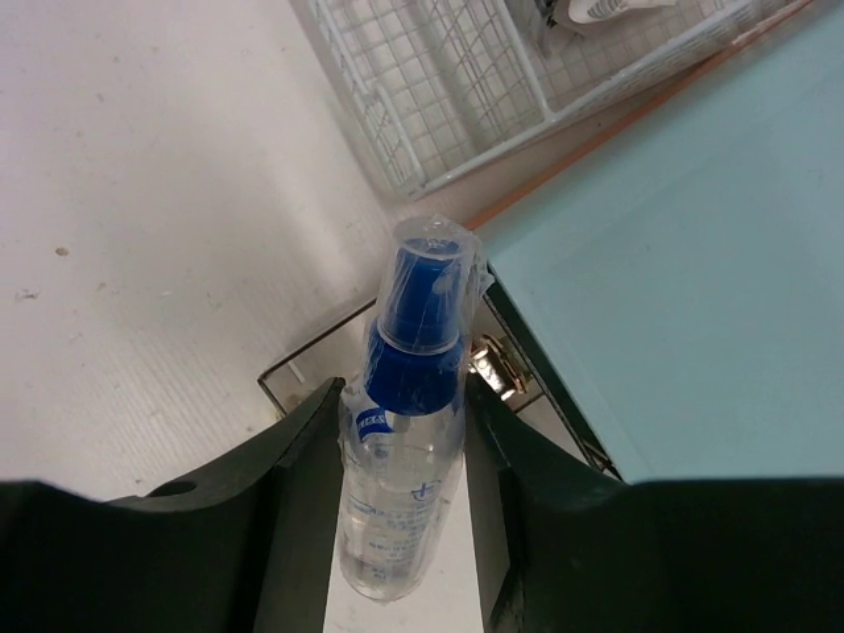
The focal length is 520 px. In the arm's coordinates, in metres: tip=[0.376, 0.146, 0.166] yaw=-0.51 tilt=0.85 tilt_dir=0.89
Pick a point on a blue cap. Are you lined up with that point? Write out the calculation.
Blue cap: pixel (420, 318)
Going straight down, the gripper lands at: (406, 387)
Offset right in the picture ≈ -0.001 m
Offset up in the picture ≈ 0.021 m
Picture right, in the arm's axes = (cos(yaw), sin(yaw)) = (cos(-0.51), sin(-0.51)) = (0.873, -0.488)
Picture up, in the arm's axes = (-sin(yaw), cos(yaw)) = (0.488, 0.873)
Move = offset right × picture right + offset up × picture up = -0.001 × (0.873, -0.488) + 0.021 × (0.488, 0.873) = (0.009, 0.019) m
Target = tip + move = (0.376, 0.146) + (0.009, 0.019) = (0.385, 0.165) m
Distance to move = √(0.009² + 0.019²) = 0.021 m
Lined up (within 0.02 m)? 0.021 ≥ 0.02, so no
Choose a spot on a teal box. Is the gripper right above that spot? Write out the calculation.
Teal box: pixel (686, 264)
Going straight down, the gripper lands at: (406, 387)
Offset right in the picture ≈ 0.084 m
Offset up in the picture ≈ 0.034 m
Picture right, in the arm's axes = (cos(yaw), sin(yaw)) = (cos(-0.51), sin(-0.51)) = (0.873, -0.488)
Picture up, in the arm's axes = (-sin(yaw), cos(yaw)) = (0.488, 0.873)
Move = offset right × picture right + offset up × picture up = 0.084 × (0.873, -0.488) + 0.034 × (0.488, 0.873) = (0.090, -0.011) m
Target = tip + move = (0.376, 0.146) + (0.090, -0.011) = (0.466, 0.135) m
Distance to move = √(0.090² + (-0.011)²) = 0.091 m
Lined up (within 0.02 m)? 0.091 ≥ 0.02, so no
